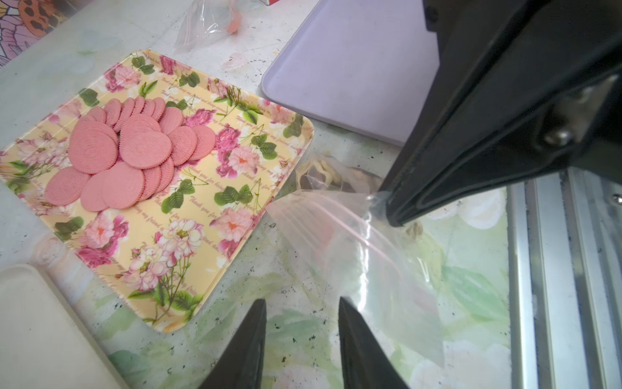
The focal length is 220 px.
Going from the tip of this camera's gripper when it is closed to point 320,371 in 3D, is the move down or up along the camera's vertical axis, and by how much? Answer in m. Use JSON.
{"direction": "down", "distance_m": 0.069}

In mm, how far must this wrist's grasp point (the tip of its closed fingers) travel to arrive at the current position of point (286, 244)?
98

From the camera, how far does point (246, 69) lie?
0.302 meters

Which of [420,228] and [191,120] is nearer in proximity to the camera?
[420,228]

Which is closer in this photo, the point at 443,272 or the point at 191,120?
the point at 443,272

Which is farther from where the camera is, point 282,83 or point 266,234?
point 282,83

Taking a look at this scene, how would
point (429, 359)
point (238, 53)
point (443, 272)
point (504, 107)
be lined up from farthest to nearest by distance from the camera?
point (238, 53)
point (443, 272)
point (429, 359)
point (504, 107)

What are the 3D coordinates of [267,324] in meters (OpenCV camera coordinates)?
(-0.028, 0.097, 0.166)

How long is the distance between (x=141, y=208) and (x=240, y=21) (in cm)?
31.1

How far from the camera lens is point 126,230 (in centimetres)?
20.5

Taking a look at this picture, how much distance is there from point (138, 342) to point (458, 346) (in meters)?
0.235

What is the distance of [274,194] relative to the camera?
203mm

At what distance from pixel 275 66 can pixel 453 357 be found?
32.5 cm

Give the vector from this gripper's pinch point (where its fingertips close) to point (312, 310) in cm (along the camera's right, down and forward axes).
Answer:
(0.6, 3.8, 7.3)

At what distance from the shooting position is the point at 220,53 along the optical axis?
0.322 metres

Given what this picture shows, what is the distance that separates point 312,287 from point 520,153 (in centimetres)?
14.9

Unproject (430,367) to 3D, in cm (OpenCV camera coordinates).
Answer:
(8.6, 11.4, 14.9)

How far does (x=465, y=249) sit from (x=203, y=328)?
21.7 centimetres

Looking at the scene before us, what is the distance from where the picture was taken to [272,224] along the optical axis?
0.662ft

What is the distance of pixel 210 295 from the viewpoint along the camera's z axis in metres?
0.178

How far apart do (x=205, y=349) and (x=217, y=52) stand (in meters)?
0.346

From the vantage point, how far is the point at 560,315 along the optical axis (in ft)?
0.512

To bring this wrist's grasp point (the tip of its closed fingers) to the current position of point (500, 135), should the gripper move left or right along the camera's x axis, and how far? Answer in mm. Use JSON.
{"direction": "right", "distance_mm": 63}

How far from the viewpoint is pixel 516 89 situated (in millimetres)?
62

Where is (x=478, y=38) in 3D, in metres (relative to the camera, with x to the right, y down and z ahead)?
(0.057, -0.046, 0.071)

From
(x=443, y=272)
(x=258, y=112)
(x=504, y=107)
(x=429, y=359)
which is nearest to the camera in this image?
(x=504, y=107)

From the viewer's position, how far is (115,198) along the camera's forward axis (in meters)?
0.209
